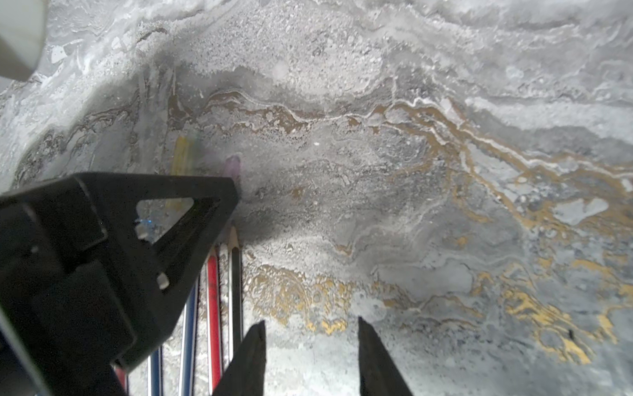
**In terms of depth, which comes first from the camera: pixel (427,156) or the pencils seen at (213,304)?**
Pixel (427,156)

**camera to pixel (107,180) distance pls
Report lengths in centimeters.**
11 centimeters

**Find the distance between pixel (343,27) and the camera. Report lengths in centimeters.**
16 centimeters

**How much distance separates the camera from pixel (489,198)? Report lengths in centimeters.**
12 centimeters

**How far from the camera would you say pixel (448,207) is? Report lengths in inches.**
5 inches

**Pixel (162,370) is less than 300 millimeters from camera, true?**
Yes

